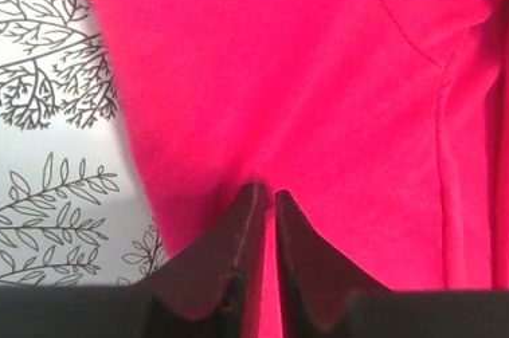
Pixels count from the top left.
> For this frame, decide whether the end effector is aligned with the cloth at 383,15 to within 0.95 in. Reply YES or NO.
NO
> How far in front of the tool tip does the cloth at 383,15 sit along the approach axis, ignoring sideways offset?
roughly 2.1 in
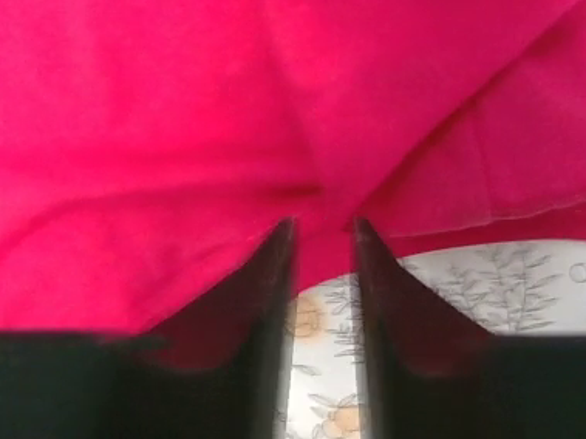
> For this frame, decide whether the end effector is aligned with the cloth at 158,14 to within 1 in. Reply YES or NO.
NO
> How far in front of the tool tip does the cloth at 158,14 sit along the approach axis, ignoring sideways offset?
roughly 2.9 in
